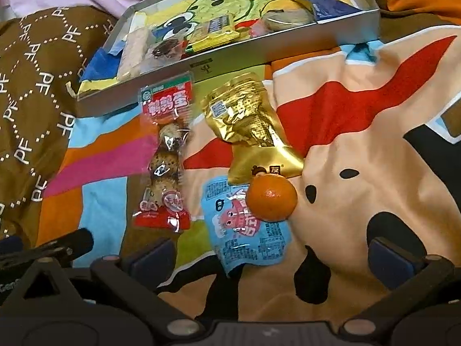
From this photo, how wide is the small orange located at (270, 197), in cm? 3.7 centimeters
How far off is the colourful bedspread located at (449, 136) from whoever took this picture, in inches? 6.2 inches
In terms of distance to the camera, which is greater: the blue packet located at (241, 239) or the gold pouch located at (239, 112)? the gold pouch
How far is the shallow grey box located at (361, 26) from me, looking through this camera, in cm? 25.3 centimeters
